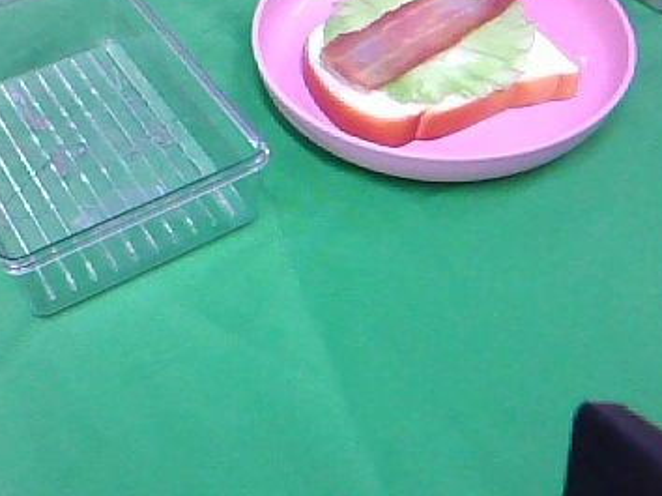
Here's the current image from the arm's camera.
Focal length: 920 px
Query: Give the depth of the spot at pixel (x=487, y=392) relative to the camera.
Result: 41.1 cm
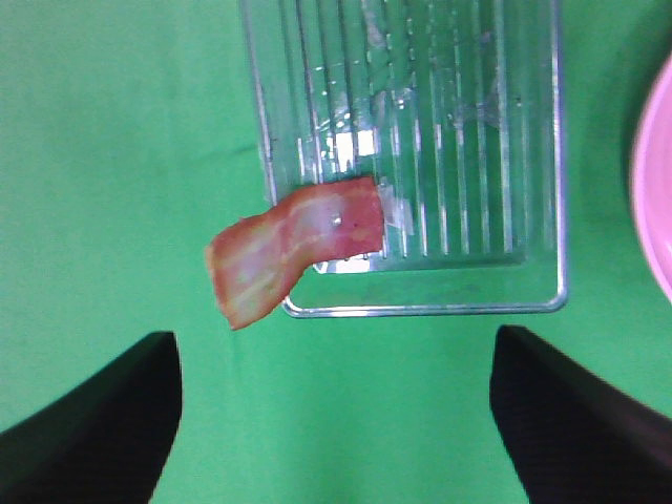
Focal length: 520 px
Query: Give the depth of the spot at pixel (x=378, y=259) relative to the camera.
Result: 29.1 cm
